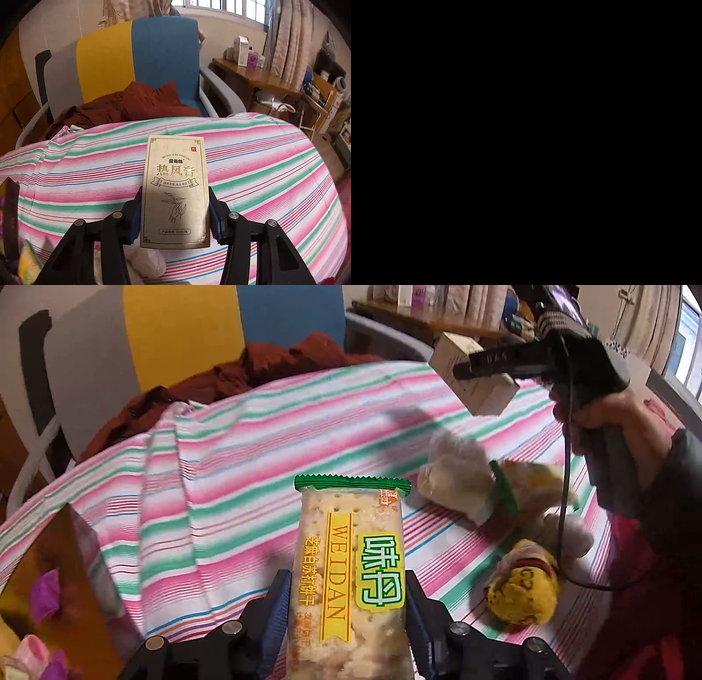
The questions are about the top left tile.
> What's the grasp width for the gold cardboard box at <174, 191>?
0.049 m
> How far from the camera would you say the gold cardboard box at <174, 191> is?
0.095 m
